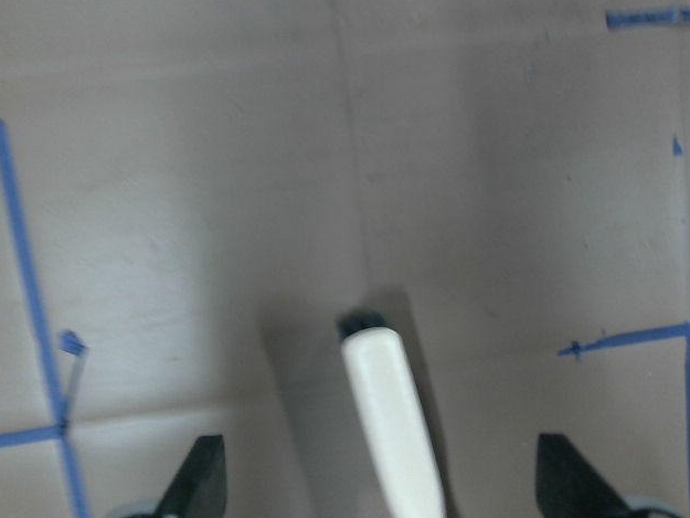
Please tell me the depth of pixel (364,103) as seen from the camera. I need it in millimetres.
335mm.
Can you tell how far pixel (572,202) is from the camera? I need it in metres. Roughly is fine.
0.36m.
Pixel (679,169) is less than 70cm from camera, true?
Yes.
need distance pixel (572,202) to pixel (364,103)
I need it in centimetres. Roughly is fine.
16cm.
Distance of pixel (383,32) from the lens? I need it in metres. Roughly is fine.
0.33m.
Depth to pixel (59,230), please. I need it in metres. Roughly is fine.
0.32m.
